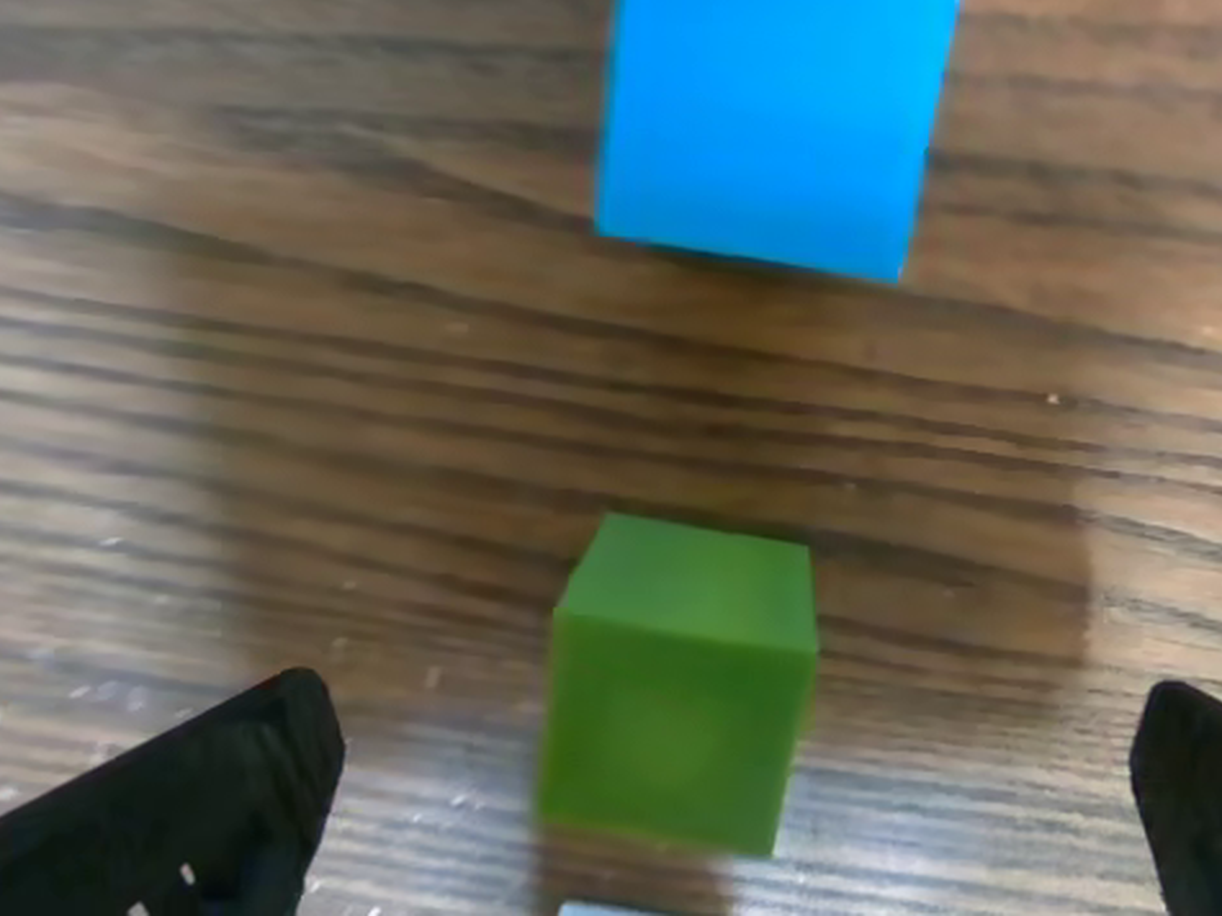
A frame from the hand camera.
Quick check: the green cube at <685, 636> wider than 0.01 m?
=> yes
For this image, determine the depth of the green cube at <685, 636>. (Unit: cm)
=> ~8.1 cm
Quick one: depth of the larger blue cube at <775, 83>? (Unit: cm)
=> ~6.8 cm
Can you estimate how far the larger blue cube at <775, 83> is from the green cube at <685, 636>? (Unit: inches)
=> ~2.0 in
